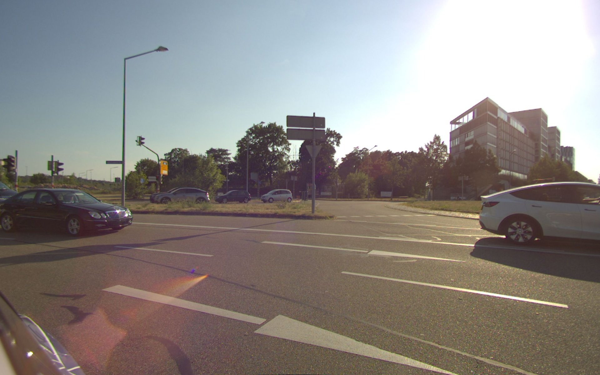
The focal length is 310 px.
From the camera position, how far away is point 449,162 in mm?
61260

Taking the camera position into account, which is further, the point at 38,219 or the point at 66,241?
the point at 38,219

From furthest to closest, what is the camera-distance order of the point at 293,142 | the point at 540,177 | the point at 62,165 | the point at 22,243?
the point at 540,177, the point at 62,165, the point at 293,142, the point at 22,243

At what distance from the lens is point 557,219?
7609 millimetres

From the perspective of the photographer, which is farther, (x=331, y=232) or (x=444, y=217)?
(x=444, y=217)

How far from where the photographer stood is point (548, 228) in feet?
25.4

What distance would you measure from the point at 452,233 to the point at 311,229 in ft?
16.1

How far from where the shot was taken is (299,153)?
255ft

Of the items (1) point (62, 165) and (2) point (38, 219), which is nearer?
(2) point (38, 219)

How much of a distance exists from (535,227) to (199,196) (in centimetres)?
2263

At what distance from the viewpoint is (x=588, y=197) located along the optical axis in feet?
24.5

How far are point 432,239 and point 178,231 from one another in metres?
8.70

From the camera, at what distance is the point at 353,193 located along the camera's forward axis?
76987mm

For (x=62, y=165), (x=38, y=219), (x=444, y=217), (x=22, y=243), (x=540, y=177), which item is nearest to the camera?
(x=22, y=243)

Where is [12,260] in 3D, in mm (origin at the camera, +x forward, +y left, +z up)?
(6776, 6144, -1557)

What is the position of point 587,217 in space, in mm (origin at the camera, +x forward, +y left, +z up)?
(7327, -6864, -712)

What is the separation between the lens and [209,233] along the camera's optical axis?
10.9 m

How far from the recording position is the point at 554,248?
7.92m

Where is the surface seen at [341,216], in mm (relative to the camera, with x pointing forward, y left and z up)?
(18503, -2751, -1702)

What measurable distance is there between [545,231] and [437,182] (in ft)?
191

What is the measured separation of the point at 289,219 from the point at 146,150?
22123 mm

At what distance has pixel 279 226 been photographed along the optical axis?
1269 centimetres

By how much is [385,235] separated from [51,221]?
10.6m
